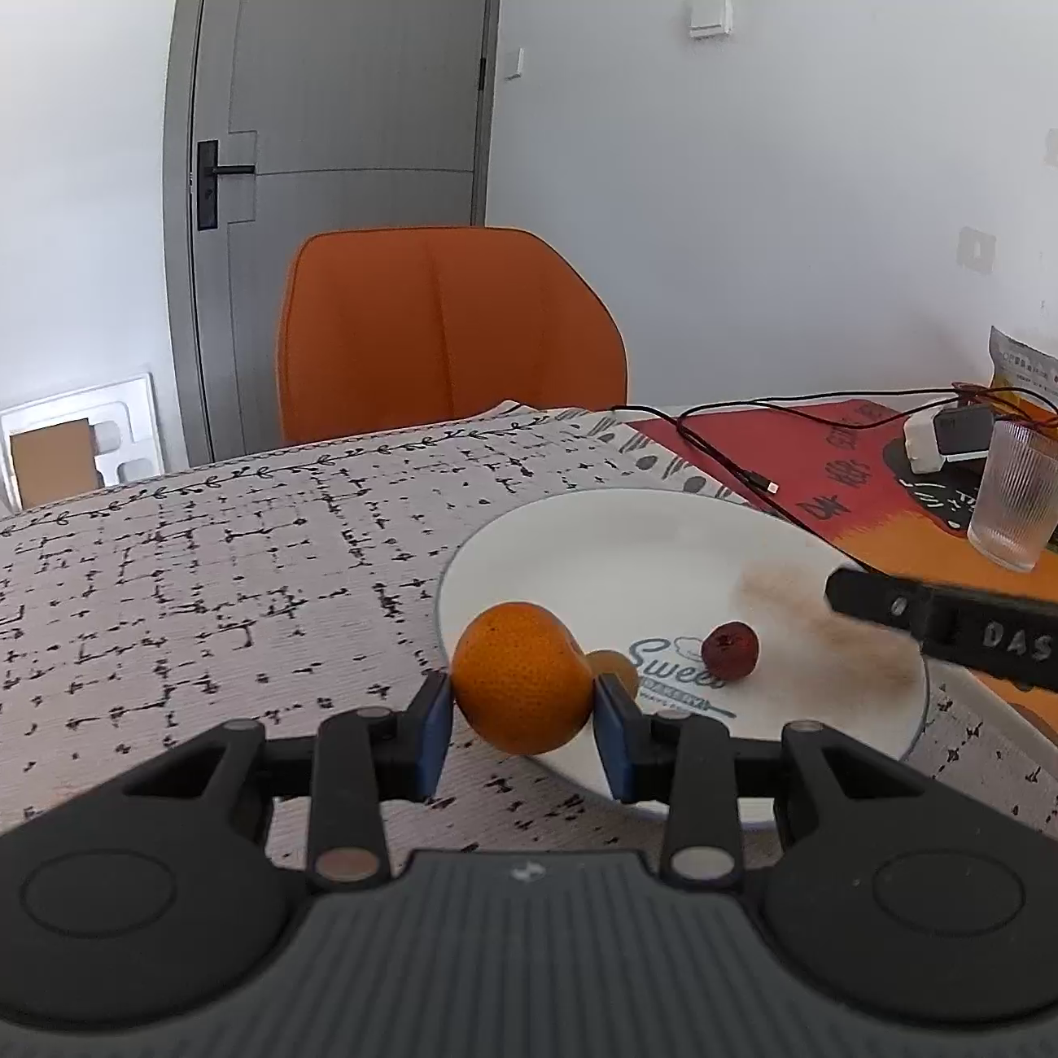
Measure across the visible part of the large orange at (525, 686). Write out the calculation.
Real span ≈ 3.7 cm
Edge pixels: (478, 616), (563, 743)
Span in the image = √((563 − 478)² + (743 − 616)²) = 153 px
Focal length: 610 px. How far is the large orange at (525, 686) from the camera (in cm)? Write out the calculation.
Distance = focal length × real span / span in the image = 610 × 3.7 / 153 = 14.8 cm
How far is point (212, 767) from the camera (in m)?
0.083
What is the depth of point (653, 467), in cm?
42.7
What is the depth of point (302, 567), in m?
0.298
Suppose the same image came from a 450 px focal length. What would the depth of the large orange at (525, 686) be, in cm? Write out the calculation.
Distance = focal length × real span / span in the image = 450 × 3.7 / 153 = 10.9 cm
